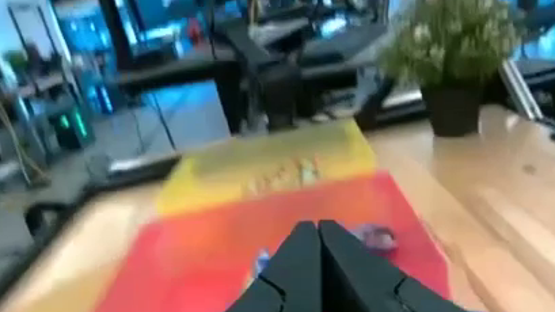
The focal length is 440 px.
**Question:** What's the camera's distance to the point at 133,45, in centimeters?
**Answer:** 131.9 centimeters

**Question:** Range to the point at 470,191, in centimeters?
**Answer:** 51.6 centimeters

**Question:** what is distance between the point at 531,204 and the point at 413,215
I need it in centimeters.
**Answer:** 18.9 centimeters

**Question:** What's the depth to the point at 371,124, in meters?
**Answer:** 0.806 meters

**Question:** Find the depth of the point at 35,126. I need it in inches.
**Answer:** 186.5 inches

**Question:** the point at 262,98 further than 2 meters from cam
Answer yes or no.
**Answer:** no

